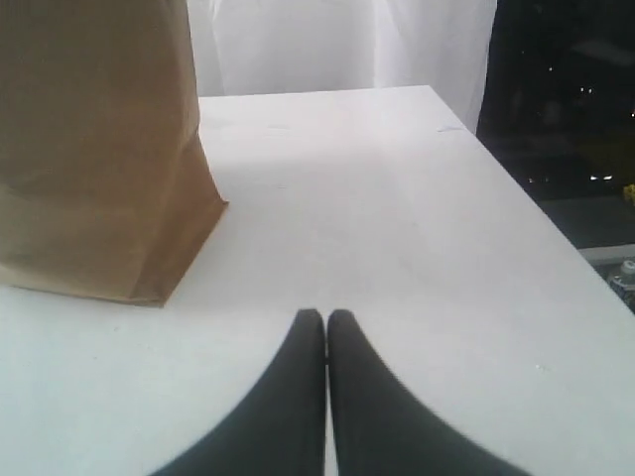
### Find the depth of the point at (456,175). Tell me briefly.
The distance between the lens and the point at (456,175) is 53.0 cm.

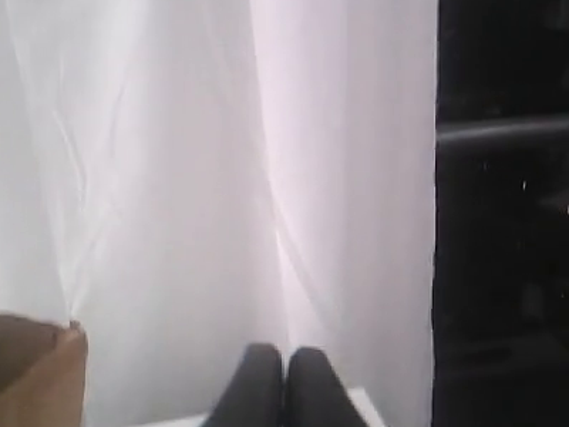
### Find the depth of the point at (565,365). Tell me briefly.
The distance between the lens and the point at (565,365) is 208.5 cm.

